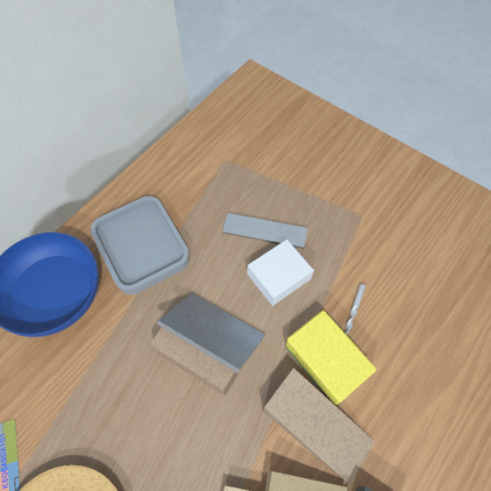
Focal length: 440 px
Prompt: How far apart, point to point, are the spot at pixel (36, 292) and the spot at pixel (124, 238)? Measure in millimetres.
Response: 144 millimeters

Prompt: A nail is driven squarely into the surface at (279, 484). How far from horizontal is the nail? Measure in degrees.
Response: 75 degrees

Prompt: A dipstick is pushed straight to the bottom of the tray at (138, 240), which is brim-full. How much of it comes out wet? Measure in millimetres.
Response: 12 millimeters

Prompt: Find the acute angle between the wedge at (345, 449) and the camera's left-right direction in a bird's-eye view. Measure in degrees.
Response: 39 degrees

